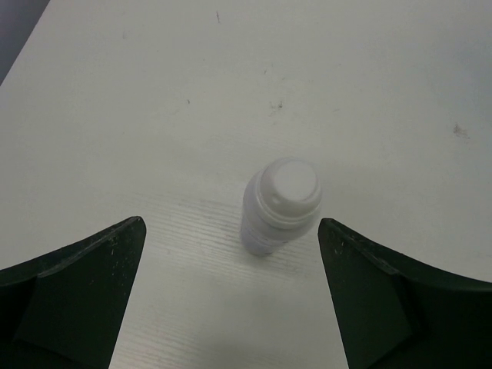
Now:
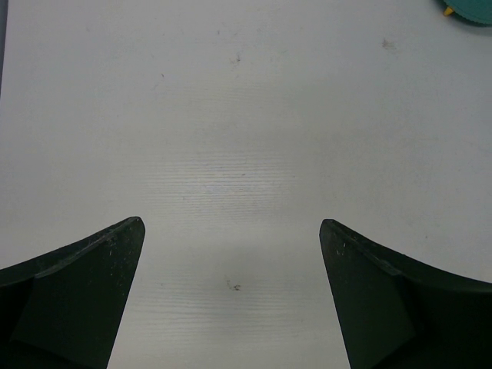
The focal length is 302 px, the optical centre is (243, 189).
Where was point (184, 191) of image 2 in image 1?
[172, 244]
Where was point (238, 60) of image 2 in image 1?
[280, 106]
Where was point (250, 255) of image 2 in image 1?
[232, 355]
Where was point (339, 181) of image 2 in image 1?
hidden
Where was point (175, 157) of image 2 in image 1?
[174, 198]
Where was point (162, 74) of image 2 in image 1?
[188, 101]
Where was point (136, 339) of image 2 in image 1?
out of view
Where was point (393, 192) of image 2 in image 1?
hidden
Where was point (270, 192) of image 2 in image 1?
[281, 274]
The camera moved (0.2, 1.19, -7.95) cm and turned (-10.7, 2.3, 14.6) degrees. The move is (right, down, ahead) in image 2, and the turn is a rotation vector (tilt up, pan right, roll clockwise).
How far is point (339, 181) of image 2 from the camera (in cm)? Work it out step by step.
In image 1: hidden, so can't triangulate
Depth ≈ 35.8 cm
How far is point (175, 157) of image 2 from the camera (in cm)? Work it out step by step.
In image 1: (174, 198)
Lens distortion: small
With the camera's turn undone = (174, 198) rotated by (10.7, -2.3, -14.6) degrees = (158, 161)
Shift in x = 158 - 175 = -17 px
Pixels from centre = 158 - 243 = -85 px
Depth = (focal length × move right - pixels from centre × move ahead) / shift = (302 × 0.2 - (-85) × (-7.95)) / (-17) = (60.4 - 675.75) / (-17) = -615.35 / (-17) = 36.2 cm
